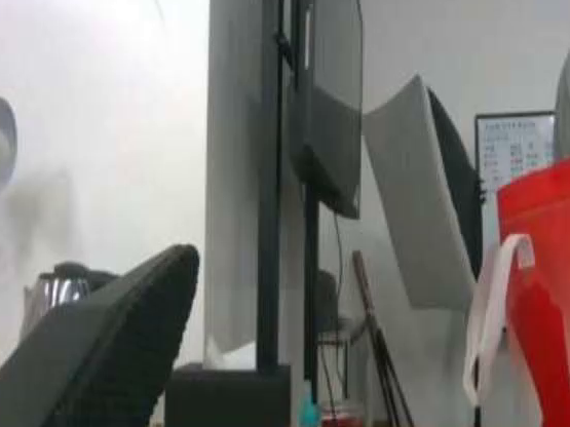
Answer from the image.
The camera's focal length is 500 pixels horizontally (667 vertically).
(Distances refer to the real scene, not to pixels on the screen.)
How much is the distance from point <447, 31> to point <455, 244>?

I'd say 1.66 metres.

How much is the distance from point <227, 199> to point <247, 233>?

I'd say 0.12 metres.

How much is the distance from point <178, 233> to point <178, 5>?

I'd say 0.35 metres.

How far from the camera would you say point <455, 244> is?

I'd say 1.77 metres.

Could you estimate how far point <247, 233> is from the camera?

It's 1.23 metres away.

